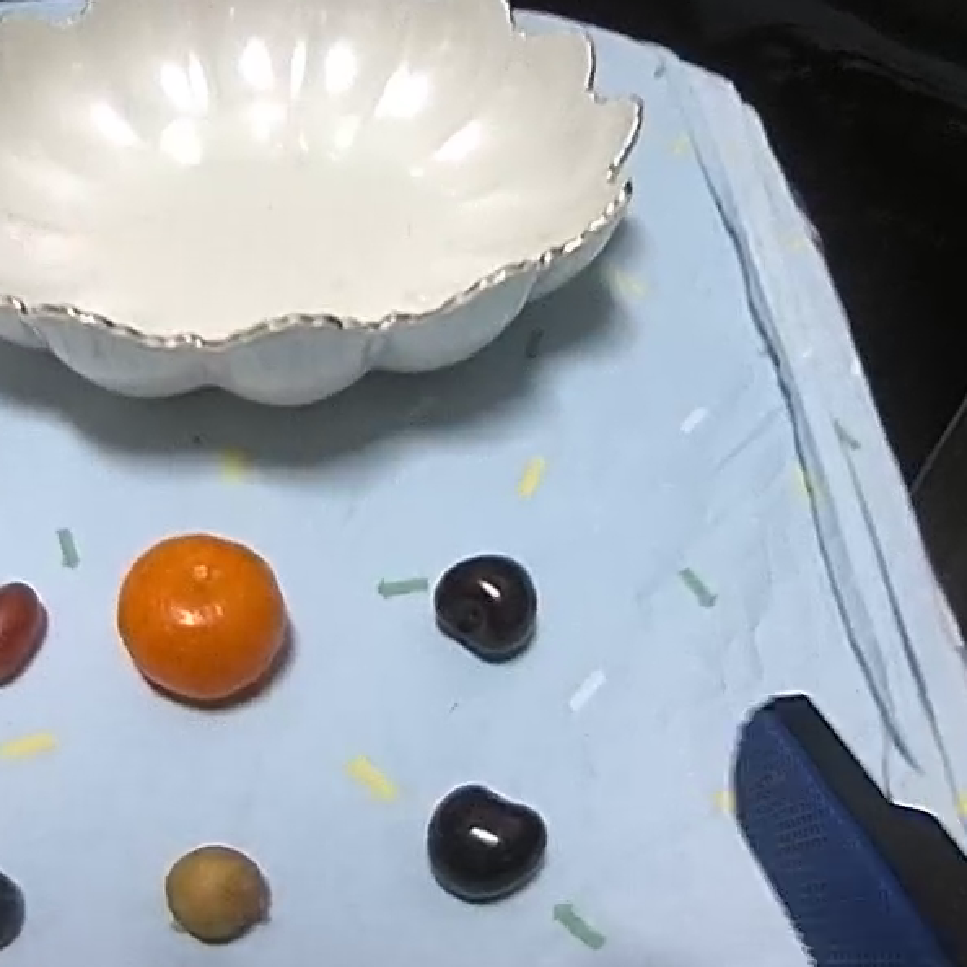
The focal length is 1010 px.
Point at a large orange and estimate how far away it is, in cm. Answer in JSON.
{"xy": [201, 612], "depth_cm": 25.2}
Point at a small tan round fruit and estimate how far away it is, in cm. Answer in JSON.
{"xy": [218, 892], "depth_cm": 21.3}
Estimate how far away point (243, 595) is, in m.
0.256
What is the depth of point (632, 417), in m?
0.338
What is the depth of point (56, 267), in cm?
38.2
